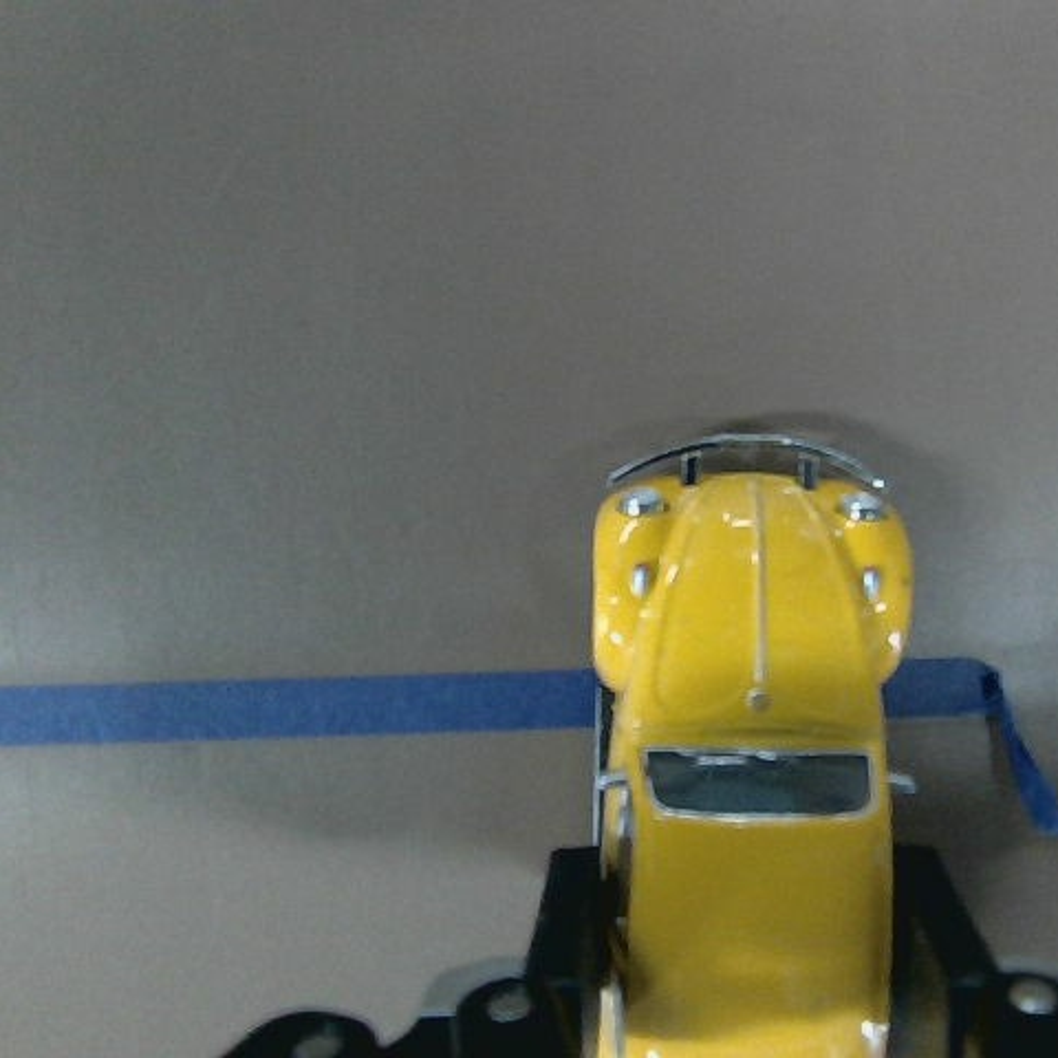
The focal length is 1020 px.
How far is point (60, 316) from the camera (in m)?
0.164
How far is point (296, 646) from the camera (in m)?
0.171
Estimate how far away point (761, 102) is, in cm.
16.6
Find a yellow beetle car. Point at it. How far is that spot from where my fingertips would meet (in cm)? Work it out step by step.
Where the fingertips would meet: at (752, 899), depth ~ 16.0 cm
Yellow beetle car: at (752, 563), depth ~ 14.5 cm
Ahead = object depth - fingertip depth = 14.5 - 16.0 = -1.5 cm
Right of the fingertips ~ -0.1 cm
Down from the fingertips ~ -5.3 cm
Total distance = sqrt(ahead**2 + right**2 + down**2) = sqrt((-1.5)**2 + (-0.1)**2 + (-5.3)**2) = 5.5 cm
